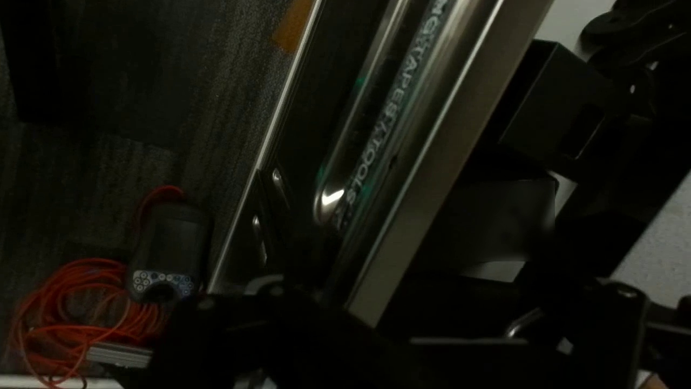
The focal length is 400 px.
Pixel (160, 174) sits 99.1 centimeters from the camera.
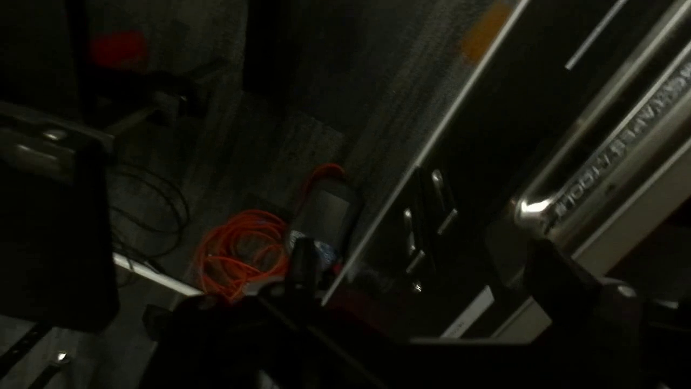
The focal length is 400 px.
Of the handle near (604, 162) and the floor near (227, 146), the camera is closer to the handle.
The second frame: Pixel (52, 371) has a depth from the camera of 159.9 centimeters.
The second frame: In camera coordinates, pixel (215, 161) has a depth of 116.4 centimeters.
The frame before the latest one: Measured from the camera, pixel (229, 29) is 89.9 centimeters away.
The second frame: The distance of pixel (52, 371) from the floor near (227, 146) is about 128.2 centimeters.
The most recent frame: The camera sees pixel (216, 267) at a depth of 131.1 centimeters.
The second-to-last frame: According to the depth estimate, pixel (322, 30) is 64.6 centimeters from the camera.
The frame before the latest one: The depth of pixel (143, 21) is 83.9 centimeters.
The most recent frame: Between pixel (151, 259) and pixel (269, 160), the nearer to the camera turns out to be pixel (269, 160).
